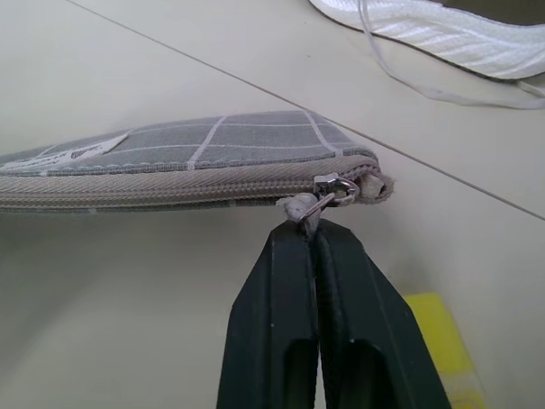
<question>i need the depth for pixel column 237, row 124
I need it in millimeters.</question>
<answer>143 millimeters</answer>
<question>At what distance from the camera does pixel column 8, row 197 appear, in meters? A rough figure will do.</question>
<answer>0.10 meters</answer>
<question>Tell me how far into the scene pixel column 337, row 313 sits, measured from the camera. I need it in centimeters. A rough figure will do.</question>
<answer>6 centimeters</answer>
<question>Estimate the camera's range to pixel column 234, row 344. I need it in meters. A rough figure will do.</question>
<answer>0.06 meters</answer>
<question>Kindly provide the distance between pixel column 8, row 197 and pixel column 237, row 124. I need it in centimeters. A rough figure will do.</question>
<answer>8 centimeters</answer>
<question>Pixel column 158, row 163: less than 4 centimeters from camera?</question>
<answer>No</answer>
